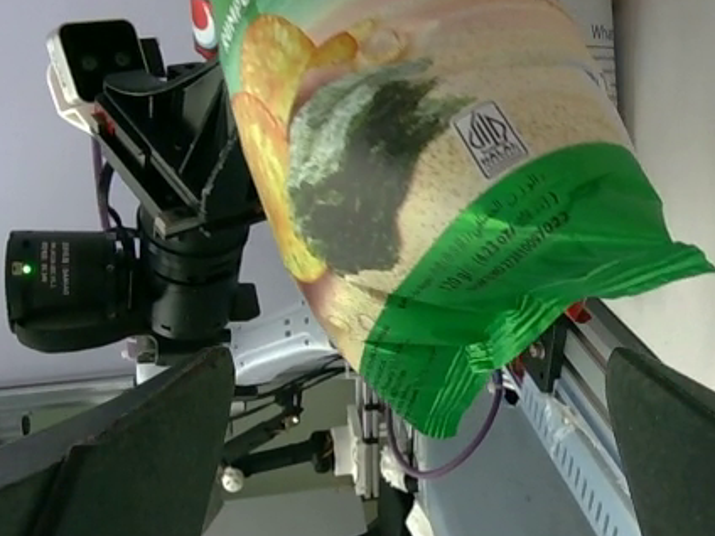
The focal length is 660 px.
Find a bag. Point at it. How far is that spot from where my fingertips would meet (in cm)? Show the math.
Where the fingertips would meet: at (416, 361), depth ≈ 14.9 cm
Bag: at (454, 187), depth ≈ 13.9 cm
Forward = object depth - fingertip depth = 13.9 - 14.9 = -1.0 cm
Right of the fingertips ≈ 0.8 cm
Down from the fingertips ≈ -3.8 cm
Distance = sqrt(forward^2 + right^2 + down^2) = sqrt((-1.0)^2 + 0.8^2 + (-3.8)^2) = 4.0 cm
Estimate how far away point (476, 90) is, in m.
0.142
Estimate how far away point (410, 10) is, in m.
0.152
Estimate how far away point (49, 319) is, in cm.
34.4
